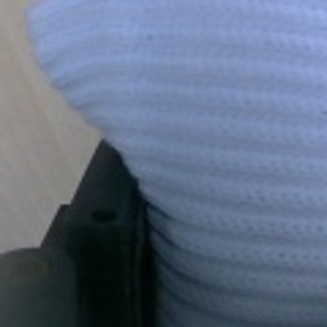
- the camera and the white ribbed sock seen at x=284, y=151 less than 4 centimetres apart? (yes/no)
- no
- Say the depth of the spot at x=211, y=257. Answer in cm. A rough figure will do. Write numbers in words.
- eight centimetres
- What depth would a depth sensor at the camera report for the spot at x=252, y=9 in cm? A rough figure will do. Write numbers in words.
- seven centimetres
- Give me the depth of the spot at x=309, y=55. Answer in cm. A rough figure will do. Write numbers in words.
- seven centimetres
